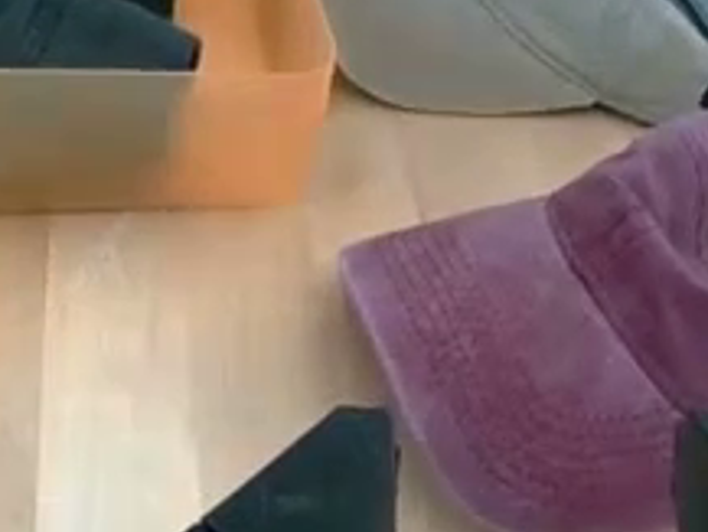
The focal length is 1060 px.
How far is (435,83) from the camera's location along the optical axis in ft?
1.550

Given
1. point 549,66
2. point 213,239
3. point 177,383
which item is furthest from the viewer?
point 549,66

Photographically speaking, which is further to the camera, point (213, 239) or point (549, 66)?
point (549, 66)

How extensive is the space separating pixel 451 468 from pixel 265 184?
0.145 metres

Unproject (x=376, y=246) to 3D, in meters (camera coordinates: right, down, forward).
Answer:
(0.008, -0.007, 0.355)

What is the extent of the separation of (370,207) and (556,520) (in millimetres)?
156

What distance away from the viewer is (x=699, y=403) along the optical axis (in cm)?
32.5

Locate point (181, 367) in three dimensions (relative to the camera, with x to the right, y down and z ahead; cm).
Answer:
(-5.6, 3.3, 35.5)

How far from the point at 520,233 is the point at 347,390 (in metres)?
0.079

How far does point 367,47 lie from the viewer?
0.471m

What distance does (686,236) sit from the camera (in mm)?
386

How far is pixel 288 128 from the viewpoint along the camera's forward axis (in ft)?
1.264

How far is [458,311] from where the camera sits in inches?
12.89

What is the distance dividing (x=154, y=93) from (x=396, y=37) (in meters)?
0.147

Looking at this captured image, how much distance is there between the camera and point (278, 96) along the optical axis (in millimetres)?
372

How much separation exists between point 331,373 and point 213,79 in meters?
0.107

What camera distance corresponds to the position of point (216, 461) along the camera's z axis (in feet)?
1.083

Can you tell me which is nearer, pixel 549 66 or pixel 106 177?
pixel 106 177

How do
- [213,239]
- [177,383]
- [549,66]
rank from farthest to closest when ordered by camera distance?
[549,66] > [213,239] > [177,383]

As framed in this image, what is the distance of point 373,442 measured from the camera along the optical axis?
92 mm

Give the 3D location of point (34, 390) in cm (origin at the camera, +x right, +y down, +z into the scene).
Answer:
(-10.0, 3.9, 34.1)

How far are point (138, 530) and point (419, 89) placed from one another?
24.1 centimetres
